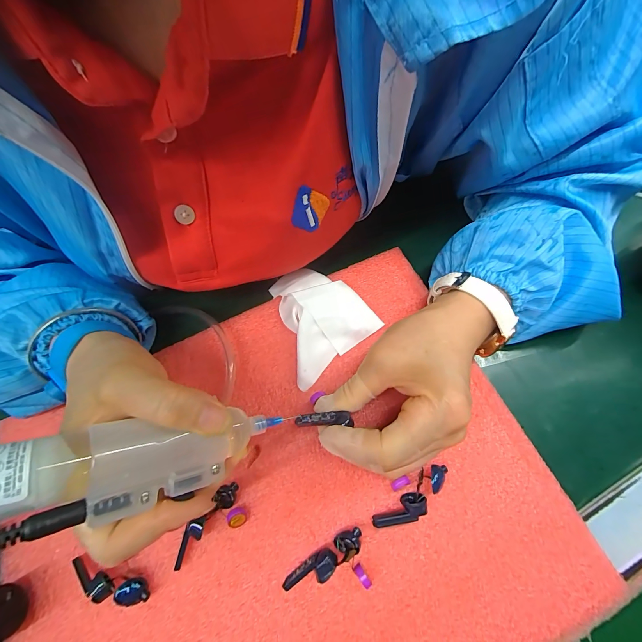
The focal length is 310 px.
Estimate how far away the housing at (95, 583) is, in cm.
18.5
